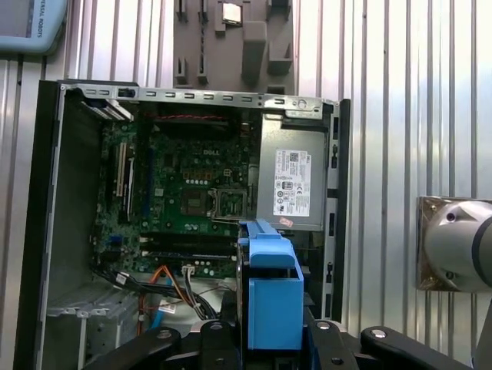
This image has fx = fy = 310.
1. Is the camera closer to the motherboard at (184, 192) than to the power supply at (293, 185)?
No
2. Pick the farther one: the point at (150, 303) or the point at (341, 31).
The point at (341, 31)
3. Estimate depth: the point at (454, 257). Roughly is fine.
456 millimetres
